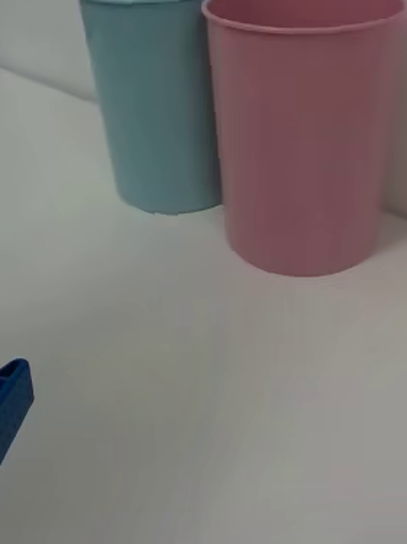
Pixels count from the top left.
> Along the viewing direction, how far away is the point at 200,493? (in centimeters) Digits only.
36.1
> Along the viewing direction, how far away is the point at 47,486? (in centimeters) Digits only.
37.4
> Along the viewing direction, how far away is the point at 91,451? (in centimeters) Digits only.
39.0
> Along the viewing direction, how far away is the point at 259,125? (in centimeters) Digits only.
43.4
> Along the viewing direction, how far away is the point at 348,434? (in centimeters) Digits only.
38.3
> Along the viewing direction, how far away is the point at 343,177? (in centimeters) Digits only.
45.1
